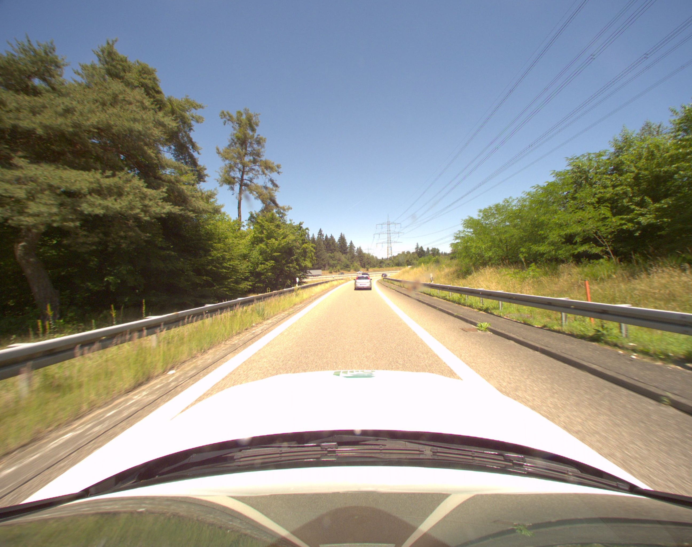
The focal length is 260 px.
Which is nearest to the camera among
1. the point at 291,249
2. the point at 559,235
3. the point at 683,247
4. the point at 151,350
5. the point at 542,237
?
the point at 151,350

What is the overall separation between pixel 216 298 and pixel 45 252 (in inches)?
248

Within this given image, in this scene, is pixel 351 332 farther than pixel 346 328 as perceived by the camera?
No

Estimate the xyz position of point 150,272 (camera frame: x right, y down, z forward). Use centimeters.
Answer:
(-927, 2, 1196)

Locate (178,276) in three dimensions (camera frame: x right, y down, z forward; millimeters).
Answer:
(-7953, 205, 11921)

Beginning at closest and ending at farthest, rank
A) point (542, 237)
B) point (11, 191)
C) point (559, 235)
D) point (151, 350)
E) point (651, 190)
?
1. point (151, 350)
2. point (11, 191)
3. point (651, 190)
4. point (559, 235)
5. point (542, 237)

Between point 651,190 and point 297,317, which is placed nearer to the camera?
point 297,317

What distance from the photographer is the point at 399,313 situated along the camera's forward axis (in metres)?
10.0

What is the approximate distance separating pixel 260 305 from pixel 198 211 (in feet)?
16.7

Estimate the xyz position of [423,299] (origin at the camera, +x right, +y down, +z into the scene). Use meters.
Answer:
(4.03, 1.48, 14.31)

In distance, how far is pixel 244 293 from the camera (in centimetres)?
1914

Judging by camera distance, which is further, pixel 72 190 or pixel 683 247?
pixel 683 247

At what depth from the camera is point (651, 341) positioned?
4021 mm

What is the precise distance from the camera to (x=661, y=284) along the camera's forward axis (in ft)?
24.2

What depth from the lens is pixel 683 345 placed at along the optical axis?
379cm

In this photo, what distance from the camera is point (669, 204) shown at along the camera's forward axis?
33.1 ft

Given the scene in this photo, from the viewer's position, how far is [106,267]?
10.8 meters

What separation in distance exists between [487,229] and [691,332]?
19051mm

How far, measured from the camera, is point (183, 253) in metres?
13.2

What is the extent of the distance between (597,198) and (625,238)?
303cm

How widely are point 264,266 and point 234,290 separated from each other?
402 cm

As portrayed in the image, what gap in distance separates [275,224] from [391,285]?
15.8 m

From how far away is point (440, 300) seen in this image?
1321cm
